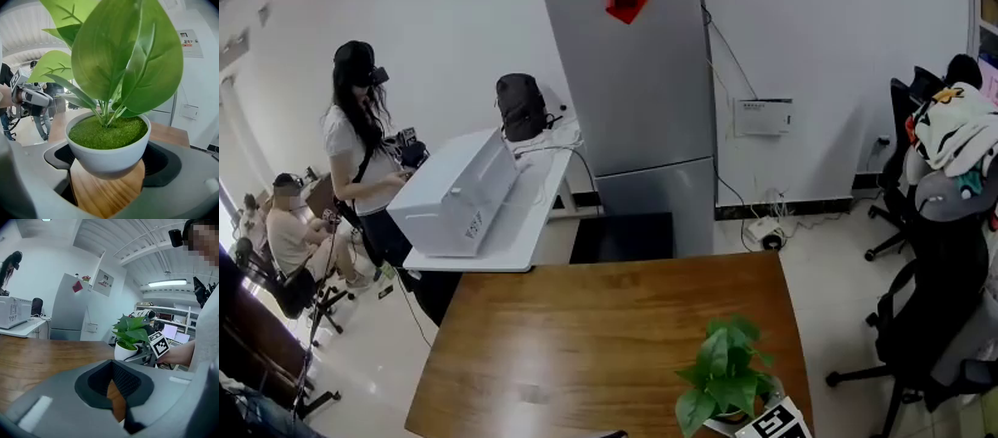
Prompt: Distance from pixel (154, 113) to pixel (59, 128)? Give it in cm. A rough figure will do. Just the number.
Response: 107

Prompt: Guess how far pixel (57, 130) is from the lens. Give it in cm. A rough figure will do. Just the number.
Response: 31

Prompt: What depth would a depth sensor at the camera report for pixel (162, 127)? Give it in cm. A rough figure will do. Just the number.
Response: 32

